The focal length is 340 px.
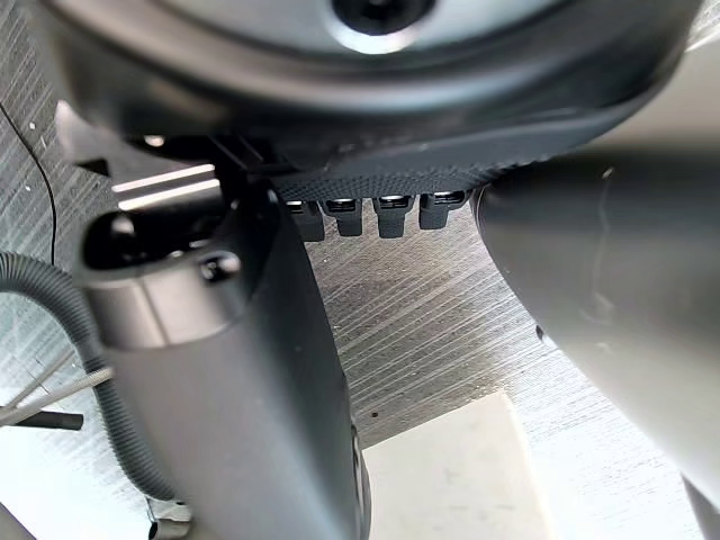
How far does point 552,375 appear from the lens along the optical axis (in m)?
0.619

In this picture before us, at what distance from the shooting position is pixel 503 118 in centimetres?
4.9

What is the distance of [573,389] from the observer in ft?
2.051

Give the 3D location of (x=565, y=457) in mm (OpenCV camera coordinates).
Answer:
(391, 357, 675)

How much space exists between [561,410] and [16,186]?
1112mm

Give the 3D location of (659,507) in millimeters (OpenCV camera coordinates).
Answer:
(614, 486, 702)

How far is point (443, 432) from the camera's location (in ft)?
2.154

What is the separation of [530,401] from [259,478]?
696 mm

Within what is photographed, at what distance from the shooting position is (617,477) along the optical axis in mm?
683

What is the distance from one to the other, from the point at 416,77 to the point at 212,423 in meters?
0.055

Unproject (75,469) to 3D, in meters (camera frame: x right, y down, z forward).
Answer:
(-0.769, 0.506, 0.881)

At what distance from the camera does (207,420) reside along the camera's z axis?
0.049m

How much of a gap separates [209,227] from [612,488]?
0.940 meters

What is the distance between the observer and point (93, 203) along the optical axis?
0.614m

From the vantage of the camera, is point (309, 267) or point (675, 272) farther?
point (309, 267)

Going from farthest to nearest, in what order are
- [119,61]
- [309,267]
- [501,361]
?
[501,361], [309,267], [119,61]

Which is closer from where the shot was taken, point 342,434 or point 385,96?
point 385,96

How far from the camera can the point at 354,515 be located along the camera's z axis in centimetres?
8.1

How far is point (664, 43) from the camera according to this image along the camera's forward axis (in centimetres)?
4.3

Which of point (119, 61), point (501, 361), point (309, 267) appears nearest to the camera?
point (119, 61)

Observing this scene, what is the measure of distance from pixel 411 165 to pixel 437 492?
629mm

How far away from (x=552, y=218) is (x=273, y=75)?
0.063 m

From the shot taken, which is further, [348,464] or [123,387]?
[348,464]
